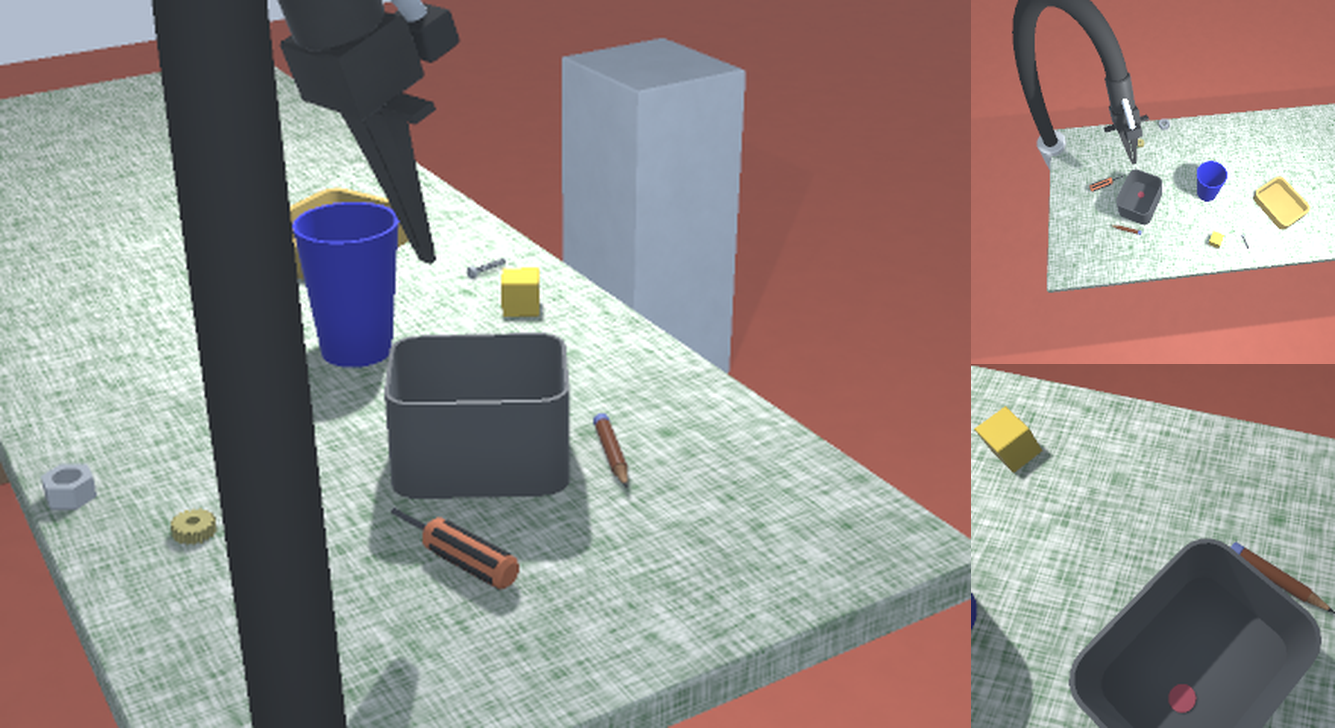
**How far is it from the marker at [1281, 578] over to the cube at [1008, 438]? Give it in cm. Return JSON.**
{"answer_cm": 24.3}

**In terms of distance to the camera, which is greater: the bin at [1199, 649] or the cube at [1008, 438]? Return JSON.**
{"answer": "cube"}

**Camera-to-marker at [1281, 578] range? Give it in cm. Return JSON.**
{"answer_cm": 29.3}

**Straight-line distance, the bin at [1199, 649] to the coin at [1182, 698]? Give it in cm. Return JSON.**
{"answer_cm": 3.7}

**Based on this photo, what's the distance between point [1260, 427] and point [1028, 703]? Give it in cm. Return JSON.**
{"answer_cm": 29.8}

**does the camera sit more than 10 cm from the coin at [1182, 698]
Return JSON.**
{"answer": true}

